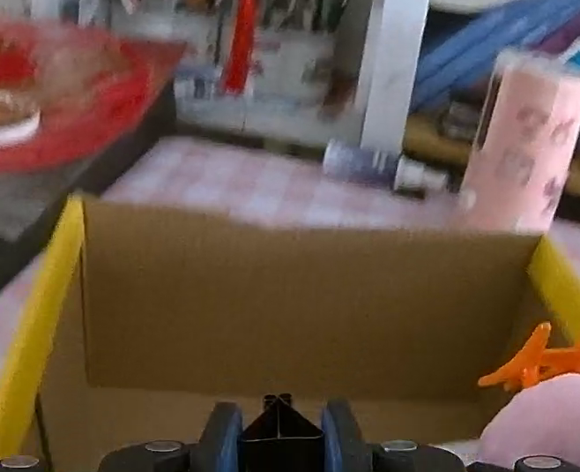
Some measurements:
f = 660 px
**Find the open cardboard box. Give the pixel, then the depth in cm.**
<286, 303>, 32.8 cm

